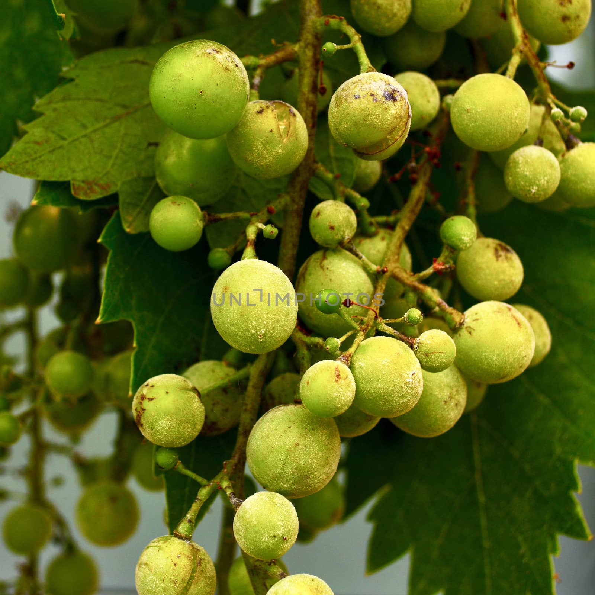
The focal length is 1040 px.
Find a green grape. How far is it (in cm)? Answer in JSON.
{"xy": [200, 89], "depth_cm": 16.5}
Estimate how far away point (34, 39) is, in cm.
21.5
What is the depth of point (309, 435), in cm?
16.0
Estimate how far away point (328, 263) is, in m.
0.17
